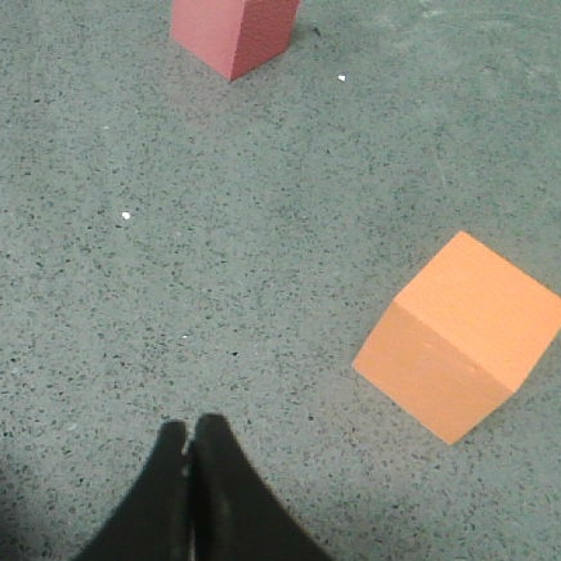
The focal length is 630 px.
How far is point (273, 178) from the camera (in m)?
0.394
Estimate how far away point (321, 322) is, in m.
0.338
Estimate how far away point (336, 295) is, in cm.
34.9
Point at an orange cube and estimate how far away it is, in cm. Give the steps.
Position in the image: (462, 335)
Edges: (408, 412), (511, 264)
Size in the image = √((511 - 408)² + (412 - 264)²) = 180 px
Physical size ≈ 8.4 cm
Depth = focal length × physical size / size in the image = 630 × 8.4 / 180 = 29.4 cm
